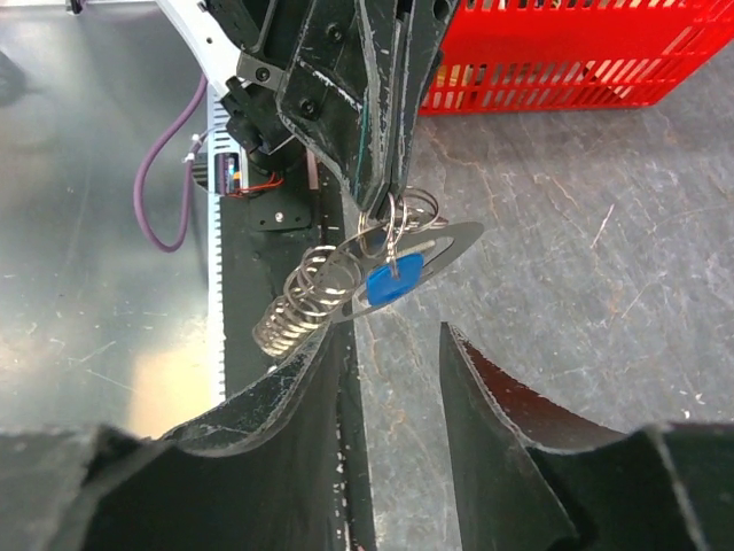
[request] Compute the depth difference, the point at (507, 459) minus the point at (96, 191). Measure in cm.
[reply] -52.8 centimeters
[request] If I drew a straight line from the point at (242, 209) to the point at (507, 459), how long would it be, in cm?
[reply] 55.4 centimeters
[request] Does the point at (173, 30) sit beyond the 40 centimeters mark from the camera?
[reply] yes
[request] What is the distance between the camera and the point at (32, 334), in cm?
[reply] 53.6 centimeters
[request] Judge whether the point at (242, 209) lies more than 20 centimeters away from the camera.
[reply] yes
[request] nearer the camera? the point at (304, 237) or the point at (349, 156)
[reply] the point at (349, 156)
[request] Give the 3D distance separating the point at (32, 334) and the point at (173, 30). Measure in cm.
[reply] 41.6 centimeters
